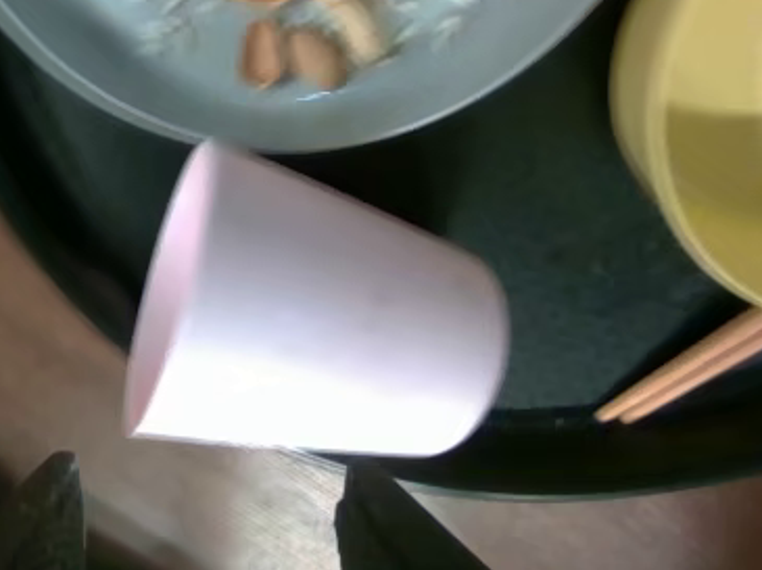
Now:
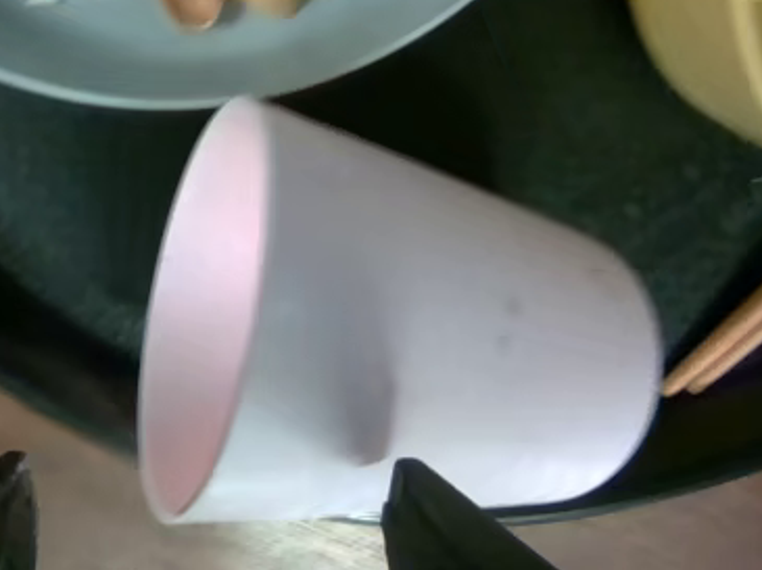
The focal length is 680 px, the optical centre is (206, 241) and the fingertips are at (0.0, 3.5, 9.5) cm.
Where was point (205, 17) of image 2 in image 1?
[264, 80]
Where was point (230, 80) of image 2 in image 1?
[274, 132]
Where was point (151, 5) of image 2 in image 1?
[229, 65]
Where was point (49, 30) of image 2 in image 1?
[149, 72]
